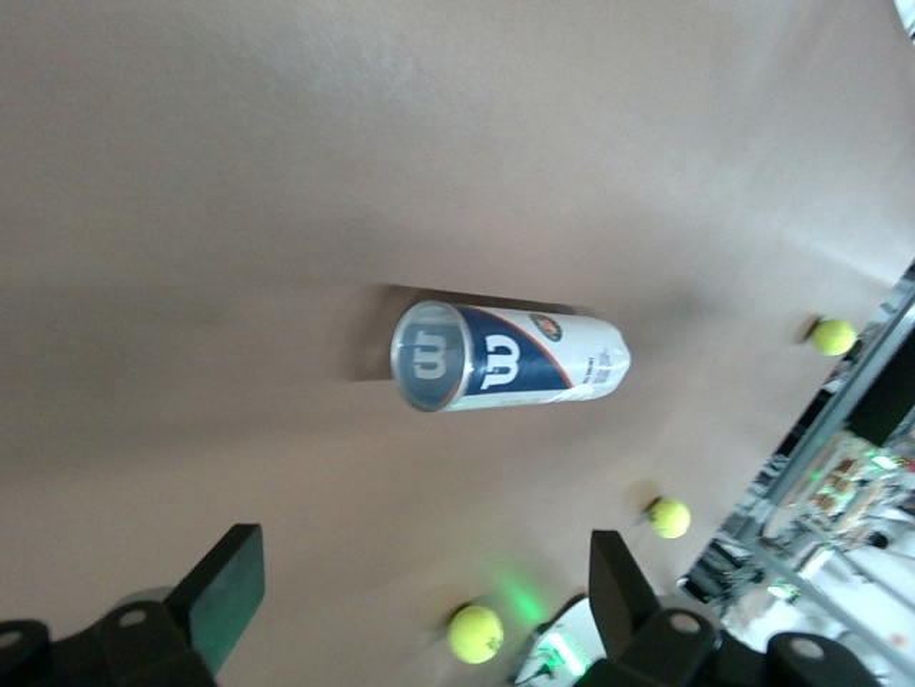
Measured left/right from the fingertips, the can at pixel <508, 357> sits 0.041 metres right.
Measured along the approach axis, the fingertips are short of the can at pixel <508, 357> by 0.210 metres.
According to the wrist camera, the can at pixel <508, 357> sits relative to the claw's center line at 0.039 metres up.
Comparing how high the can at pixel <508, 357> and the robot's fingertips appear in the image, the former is higher.
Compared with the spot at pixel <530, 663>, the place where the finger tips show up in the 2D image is higher.
